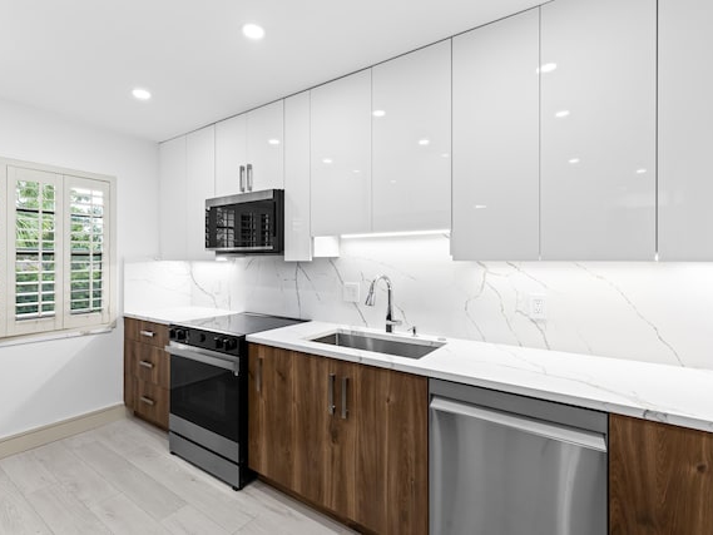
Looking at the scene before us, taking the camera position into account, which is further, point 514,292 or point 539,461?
point 514,292

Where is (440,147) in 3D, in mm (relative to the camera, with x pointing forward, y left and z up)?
(1864, -404, 583)

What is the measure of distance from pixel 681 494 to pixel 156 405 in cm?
306

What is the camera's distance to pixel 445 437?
60.5 inches

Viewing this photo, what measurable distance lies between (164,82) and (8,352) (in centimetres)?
214

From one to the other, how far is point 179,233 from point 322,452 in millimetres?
2237

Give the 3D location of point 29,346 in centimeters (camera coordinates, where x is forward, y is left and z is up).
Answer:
(267, 235, -57)

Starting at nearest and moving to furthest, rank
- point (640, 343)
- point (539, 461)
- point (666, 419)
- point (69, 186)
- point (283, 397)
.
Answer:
point (666, 419)
point (539, 461)
point (640, 343)
point (283, 397)
point (69, 186)

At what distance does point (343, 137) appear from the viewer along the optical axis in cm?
219

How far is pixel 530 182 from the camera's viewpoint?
1645 millimetres

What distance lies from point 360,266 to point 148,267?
209 centimetres

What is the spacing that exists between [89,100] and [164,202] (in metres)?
1.00

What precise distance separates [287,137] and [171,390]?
191 cm

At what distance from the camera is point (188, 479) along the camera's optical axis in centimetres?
233

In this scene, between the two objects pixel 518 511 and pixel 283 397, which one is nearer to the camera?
pixel 518 511

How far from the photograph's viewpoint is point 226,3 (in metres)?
1.61

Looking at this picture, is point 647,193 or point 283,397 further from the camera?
point 283,397

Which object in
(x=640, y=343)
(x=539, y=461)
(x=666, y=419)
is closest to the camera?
(x=666, y=419)

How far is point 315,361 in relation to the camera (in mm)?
1912

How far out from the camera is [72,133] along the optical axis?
2898 mm

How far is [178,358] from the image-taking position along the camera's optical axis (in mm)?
2536

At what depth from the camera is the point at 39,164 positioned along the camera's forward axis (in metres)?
2.70

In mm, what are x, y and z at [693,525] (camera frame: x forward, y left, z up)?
(1136, -975, -748)
